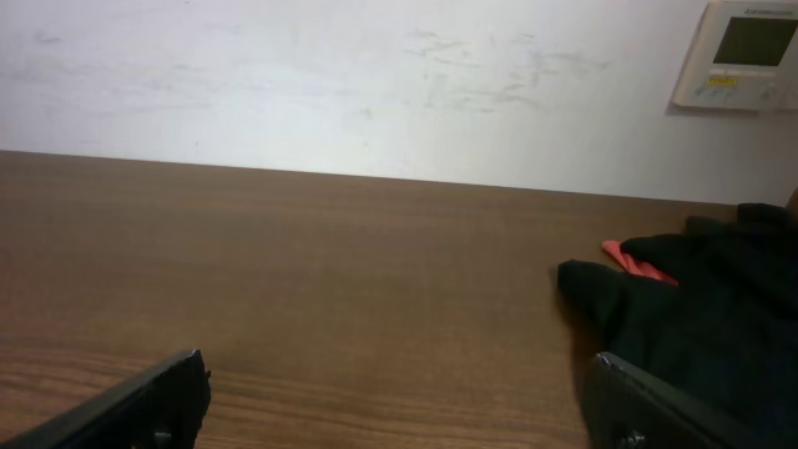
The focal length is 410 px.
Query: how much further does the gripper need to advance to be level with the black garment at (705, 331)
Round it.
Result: 19 cm in the pointing direction.
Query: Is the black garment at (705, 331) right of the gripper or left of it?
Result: Should be right.
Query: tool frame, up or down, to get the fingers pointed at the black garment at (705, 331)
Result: Shift down.
